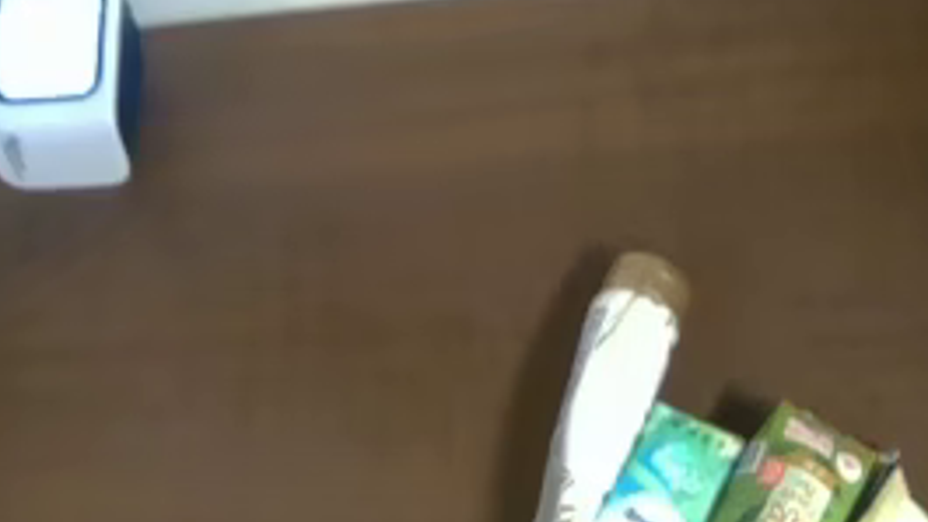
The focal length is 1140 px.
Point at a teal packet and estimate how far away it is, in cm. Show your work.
Location: (677, 467)
Opposite edges: (626, 466), (713, 510)
Apparent span = sqrt((713 - 626)^2 + (510 - 466)^2) = 97 px
Actual span ≈ 4.7 cm
Depth = focal length * actual span / apparent span = 1140 * 4.7 / 97 = 55.2 cm
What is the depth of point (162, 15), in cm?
82.6
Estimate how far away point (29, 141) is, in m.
0.71
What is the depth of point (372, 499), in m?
0.61
